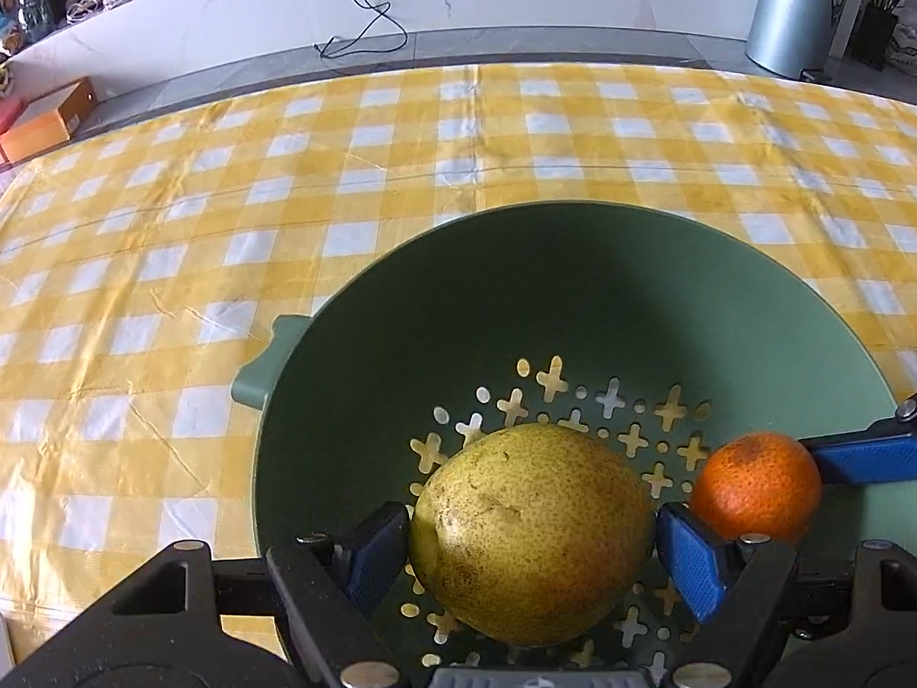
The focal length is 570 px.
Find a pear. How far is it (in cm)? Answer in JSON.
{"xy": [530, 531], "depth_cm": 12.5}
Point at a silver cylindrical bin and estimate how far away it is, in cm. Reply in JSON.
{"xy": [799, 7], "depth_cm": 117.6}
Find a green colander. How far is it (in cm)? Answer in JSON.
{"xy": [596, 295], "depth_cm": 22.7}
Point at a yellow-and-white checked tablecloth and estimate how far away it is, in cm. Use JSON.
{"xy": [458, 174], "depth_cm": 34.1}
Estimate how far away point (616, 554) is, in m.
0.129
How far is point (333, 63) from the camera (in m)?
1.267
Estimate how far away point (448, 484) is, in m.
0.136
